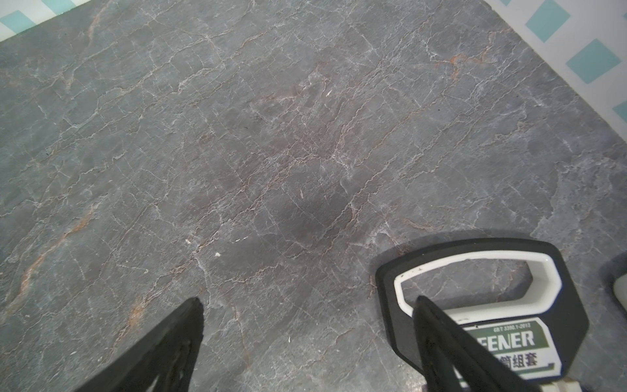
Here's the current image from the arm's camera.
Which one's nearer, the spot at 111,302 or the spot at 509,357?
That would be the spot at 509,357.

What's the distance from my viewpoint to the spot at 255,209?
Around 19.5 cm.

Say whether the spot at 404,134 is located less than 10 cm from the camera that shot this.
No

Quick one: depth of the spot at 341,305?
Roughly 16.9 cm.

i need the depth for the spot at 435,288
The spot at 435,288 sits about 16.6 cm away.

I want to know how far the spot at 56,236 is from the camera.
That's 20.3 cm.

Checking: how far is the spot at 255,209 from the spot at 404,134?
approx 15.0 cm

